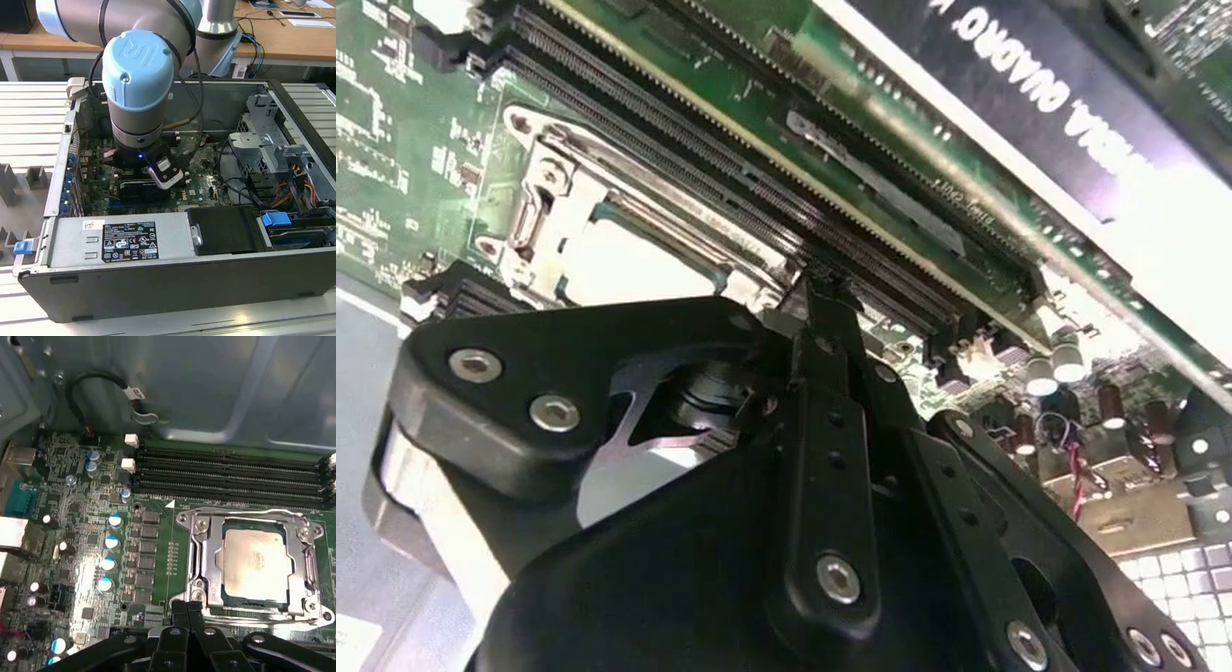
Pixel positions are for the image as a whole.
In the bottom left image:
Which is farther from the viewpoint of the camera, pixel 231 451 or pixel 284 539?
pixel 231 451

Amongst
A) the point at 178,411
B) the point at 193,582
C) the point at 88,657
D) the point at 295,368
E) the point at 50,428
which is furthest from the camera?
the point at 50,428

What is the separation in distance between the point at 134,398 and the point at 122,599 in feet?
0.417

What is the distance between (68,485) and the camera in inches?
7.78

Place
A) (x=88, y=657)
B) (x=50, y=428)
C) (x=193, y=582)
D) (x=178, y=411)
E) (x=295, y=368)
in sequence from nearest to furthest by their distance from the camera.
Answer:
1. (x=88, y=657)
2. (x=295, y=368)
3. (x=193, y=582)
4. (x=178, y=411)
5. (x=50, y=428)

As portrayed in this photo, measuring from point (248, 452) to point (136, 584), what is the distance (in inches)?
4.98

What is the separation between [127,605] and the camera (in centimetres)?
16.9

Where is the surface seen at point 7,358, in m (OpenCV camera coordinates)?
(-0.074, -0.067, 0.127)

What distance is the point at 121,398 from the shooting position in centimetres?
18.0

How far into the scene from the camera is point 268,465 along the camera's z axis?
0.206 m

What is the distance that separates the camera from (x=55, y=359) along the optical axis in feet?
0.507

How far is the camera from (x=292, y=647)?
0.333ft

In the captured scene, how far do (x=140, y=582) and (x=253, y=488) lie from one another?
102 mm

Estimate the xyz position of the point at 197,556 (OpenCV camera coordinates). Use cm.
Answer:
(1.9, 3.4, 17.7)

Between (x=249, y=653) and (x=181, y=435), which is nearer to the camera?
(x=249, y=653)

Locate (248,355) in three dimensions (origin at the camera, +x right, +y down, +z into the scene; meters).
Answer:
(0.043, -0.078, 0.146)

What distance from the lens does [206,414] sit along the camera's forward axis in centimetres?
19.3

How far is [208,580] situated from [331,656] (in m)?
0.082

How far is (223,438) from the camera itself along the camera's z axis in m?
0.212

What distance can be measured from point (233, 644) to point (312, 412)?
0.491ft

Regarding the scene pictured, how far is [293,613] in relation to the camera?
0.542ft

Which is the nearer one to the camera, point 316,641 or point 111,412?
point 316,641

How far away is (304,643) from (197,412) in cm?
16.2
